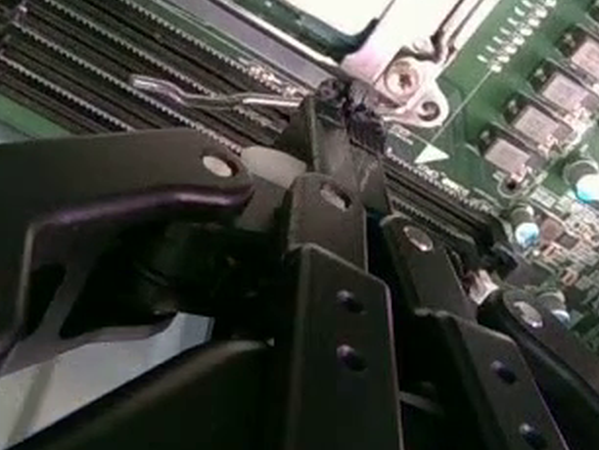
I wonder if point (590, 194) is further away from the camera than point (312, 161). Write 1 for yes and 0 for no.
1
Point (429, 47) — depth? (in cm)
approximately 18.4 centimeters
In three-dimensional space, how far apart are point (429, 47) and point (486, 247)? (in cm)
approximately 5.7 centimeters
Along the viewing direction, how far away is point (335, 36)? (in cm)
approximately 18.0 centimeters
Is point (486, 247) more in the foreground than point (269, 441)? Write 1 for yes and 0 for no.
0
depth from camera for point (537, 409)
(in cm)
approximately 9.2 centimeters
